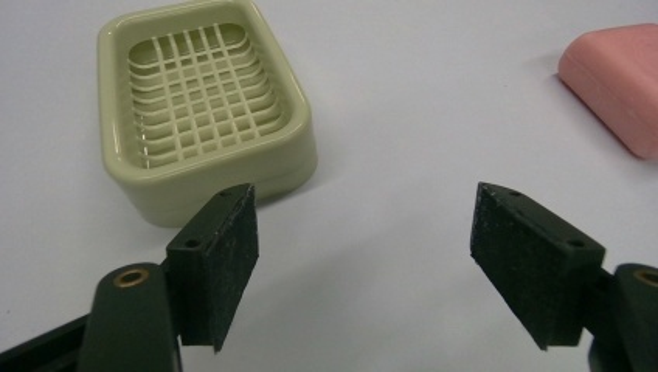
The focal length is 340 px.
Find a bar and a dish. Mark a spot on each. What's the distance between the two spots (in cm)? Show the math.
Bar: at (616, 82), depth ≈ 16.8 cm
Dish: at (210, 117), depth ≈ 16.1 cm
Difference across the image ≈ 20.2 cm
Depth difference = 16.8 − 16.1 = 0.7 cm
Distance = √(difference across the image² + depth difference²) = √(20.2² + 0.7²) = 20.2 cm
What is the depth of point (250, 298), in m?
0.132
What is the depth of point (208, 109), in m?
0.164
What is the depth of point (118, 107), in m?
0.147
